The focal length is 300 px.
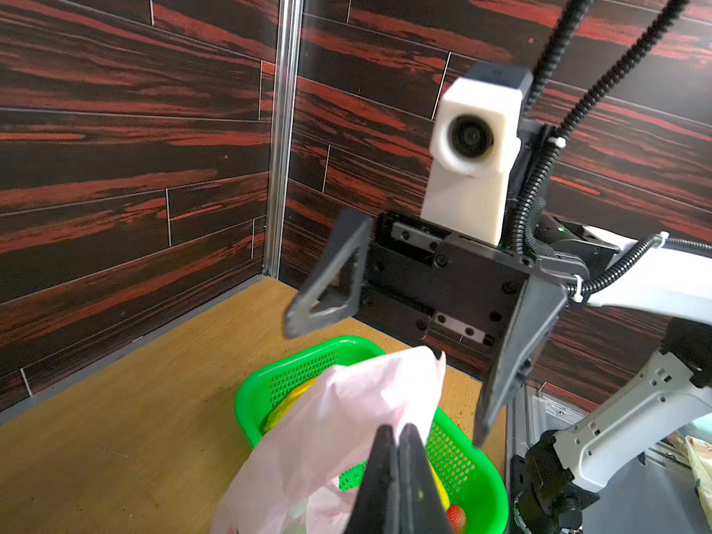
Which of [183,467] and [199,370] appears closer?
[183,467]

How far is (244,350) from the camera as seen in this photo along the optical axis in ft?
2.138

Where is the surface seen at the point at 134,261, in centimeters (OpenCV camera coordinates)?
(-38.3, -0.8, 58.5)

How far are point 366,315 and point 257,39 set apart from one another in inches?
25.89

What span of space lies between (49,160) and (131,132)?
0.105 meters

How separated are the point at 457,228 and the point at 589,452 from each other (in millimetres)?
377

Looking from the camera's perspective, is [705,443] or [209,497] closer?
[209,497]

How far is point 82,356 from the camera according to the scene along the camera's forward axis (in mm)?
574

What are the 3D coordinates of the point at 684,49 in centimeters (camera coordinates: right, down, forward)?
(50.3, -31.5, 40.0)

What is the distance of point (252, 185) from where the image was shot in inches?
30.37

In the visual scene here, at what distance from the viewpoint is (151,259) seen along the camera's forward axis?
0.611 meters

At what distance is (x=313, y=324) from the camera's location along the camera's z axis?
6.23 inches

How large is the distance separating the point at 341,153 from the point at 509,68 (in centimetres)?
62.2

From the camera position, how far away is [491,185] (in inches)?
5.76

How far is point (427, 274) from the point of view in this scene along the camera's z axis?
0.585ft

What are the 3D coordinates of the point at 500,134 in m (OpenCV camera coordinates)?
(0.060, -0.051, 0.117)

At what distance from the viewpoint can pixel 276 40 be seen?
2.217 ft

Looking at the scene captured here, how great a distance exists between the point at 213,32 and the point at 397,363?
2.152ft

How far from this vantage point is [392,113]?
637mm

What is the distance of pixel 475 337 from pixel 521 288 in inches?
1.57

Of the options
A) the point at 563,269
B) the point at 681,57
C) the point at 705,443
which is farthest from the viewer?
the point at 705,443

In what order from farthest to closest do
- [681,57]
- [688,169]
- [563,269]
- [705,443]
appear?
[705,443] > [688,169] > [681,57] > [563,269]

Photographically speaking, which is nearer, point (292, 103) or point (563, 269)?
point (563, 269)
